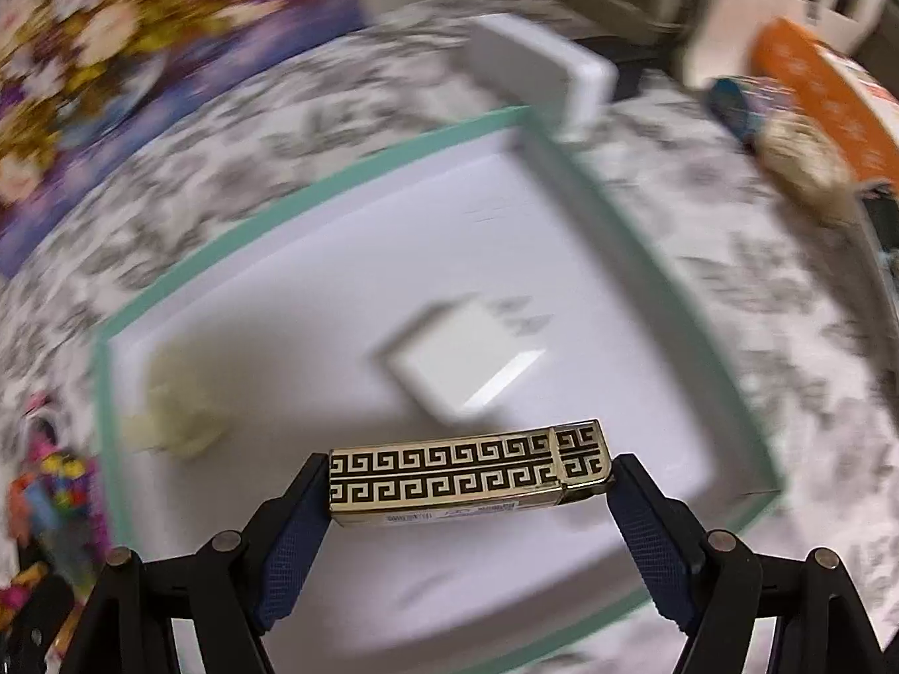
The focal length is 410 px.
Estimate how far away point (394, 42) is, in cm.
28.6
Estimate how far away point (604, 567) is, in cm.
14.4
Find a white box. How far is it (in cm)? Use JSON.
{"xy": [537, 69], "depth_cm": 20.1}
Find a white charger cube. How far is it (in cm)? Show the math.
Location: (464, 359)
Edge pixels: (417, 401), (500, 316)
Size in pixels = √((500 − 417)² + (401 − 316)²) = 119 px
Physical size ≈ 4.4 cm
Distance = focal length × physical size / size in pixels = 410 × 4.4 / 119 = 15.2 cm
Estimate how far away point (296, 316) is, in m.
0.194
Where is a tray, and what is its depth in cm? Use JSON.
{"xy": [313, 194], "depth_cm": 19.1}
